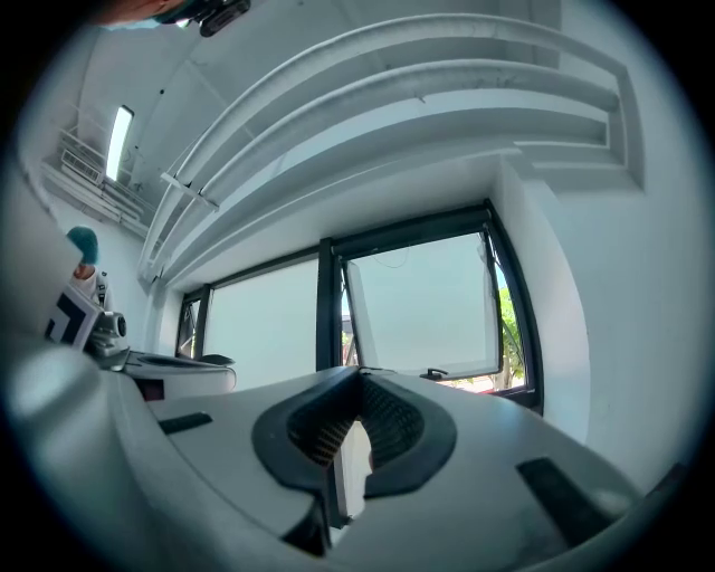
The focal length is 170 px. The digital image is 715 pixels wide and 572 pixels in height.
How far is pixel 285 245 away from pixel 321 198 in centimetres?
46.2

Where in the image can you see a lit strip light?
(117,140)

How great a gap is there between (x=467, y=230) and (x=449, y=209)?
6.17 inches

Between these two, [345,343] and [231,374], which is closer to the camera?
[231,374]

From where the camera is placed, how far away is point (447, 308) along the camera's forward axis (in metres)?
0.842

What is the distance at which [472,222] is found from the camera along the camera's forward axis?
27.79 inches

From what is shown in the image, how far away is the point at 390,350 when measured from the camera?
947 millimetres

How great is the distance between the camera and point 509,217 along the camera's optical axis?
550mm

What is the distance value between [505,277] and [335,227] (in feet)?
2.917

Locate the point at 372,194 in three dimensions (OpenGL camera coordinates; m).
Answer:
(0.066, 0.398, -0.719)

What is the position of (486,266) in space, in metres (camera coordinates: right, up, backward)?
(0.664, 0.081, -0.749)

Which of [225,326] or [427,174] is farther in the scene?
[225,326]

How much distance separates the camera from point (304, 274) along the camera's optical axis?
1.138 metres

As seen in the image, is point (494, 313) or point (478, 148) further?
point (494, 313)

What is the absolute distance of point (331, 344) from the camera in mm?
785

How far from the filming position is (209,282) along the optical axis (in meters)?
1.579

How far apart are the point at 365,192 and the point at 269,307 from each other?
1074mm

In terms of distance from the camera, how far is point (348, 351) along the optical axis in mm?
918
